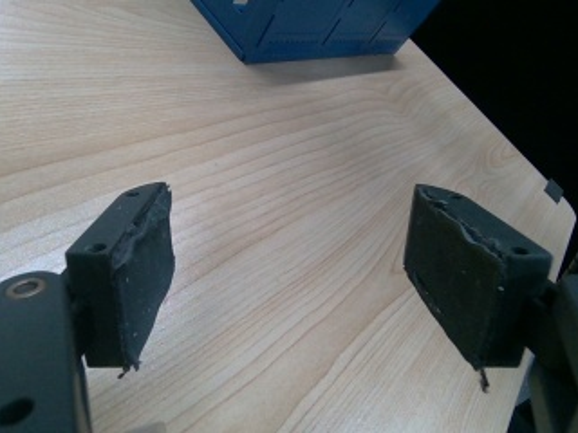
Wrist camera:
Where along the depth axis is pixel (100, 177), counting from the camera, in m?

0.169 m

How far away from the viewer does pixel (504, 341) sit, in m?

0.079 m

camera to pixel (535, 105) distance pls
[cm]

57.4 cm

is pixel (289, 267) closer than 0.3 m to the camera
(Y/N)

Y

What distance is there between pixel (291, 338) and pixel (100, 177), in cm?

11.1 cm

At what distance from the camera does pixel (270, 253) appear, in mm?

196 mm

